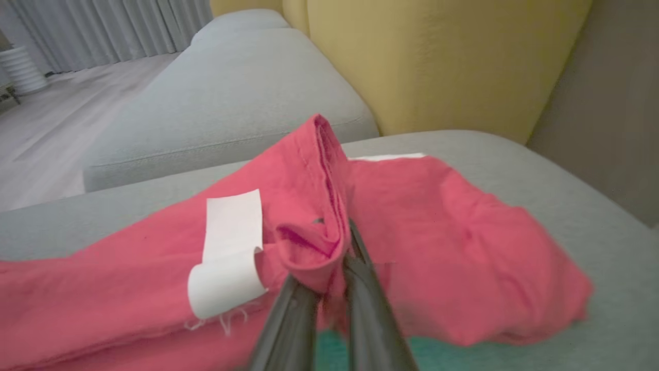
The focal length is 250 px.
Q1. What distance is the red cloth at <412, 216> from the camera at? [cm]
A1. 17.1 cm.

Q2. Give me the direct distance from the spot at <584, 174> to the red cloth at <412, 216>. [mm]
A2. 493 mm.

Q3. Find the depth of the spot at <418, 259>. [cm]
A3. 13.8 cm.

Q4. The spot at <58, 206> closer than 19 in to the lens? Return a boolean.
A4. True

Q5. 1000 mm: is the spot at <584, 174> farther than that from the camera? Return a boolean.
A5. False

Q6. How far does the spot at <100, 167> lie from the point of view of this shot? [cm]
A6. 41.0 cm.

